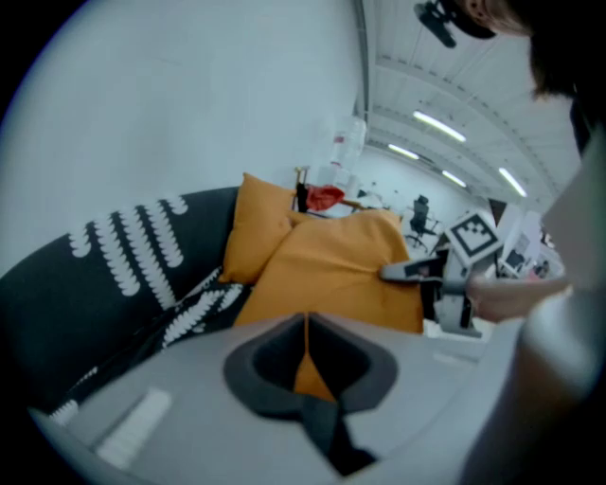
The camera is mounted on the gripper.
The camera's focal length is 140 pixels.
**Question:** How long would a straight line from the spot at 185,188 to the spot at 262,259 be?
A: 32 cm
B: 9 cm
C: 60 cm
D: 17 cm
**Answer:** A

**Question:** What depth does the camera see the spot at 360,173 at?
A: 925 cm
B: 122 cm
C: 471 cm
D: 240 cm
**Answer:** C

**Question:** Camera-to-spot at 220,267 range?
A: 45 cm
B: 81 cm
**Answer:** A

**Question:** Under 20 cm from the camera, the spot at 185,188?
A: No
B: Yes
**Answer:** A

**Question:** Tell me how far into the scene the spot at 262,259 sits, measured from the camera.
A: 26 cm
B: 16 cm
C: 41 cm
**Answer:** C

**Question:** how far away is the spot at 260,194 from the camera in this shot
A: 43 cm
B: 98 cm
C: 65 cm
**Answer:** A

